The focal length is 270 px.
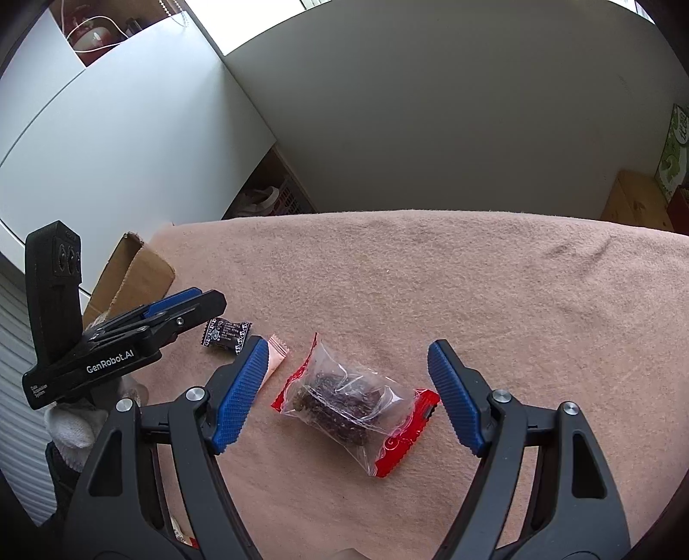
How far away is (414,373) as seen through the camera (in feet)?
0.448

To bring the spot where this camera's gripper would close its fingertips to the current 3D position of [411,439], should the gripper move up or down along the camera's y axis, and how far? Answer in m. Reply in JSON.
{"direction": "down", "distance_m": 0.046}

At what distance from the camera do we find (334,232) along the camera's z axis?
21.5cm

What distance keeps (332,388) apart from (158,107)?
2.026ft

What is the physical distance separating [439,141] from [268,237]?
1.659 feet

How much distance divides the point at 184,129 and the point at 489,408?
0.665m

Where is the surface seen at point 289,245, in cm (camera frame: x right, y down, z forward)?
(-5.0, -2.3, 22.9)

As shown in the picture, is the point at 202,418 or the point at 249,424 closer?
the point at 202,418

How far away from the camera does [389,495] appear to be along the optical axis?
103 millimetres

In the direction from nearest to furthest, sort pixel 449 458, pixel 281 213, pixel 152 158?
1. pixel 449 458
2. pixel 152 158
3. pixel 281 213

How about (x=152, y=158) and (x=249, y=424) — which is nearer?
(x=249, y=424)

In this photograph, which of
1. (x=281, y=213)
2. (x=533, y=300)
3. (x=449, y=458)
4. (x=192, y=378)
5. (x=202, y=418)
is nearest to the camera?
(x=202, y=418)

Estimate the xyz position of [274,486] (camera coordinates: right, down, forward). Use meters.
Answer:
(-0.046, 0.139, 0.124)

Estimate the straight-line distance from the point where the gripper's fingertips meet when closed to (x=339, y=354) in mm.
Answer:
33

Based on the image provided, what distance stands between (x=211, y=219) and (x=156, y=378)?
44.0 cm

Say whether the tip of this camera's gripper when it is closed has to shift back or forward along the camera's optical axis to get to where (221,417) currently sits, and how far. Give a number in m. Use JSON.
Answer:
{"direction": "back", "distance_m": 0.065}

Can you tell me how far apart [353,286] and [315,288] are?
30 millimetres

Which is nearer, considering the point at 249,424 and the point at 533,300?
the point at 533,300

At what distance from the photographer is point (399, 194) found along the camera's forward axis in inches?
29.71

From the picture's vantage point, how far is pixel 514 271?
0.460 feet

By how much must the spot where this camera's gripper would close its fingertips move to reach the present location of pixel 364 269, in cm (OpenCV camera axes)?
(1.2, -3.8, 5.7)

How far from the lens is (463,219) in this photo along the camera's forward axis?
173 mm

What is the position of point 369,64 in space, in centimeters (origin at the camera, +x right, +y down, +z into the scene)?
(5.0, -43.4, 43.1)

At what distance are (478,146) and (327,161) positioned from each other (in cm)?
42.1

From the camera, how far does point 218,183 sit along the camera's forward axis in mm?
567

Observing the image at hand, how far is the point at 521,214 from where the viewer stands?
0.157 meters

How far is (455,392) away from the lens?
7.9cm
